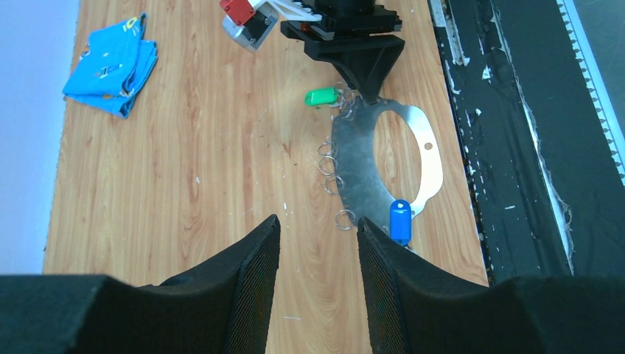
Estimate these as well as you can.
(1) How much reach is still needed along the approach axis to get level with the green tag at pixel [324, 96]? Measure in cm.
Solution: 26.4 cm
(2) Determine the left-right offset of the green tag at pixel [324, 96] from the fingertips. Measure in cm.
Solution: right: 0.4 cm
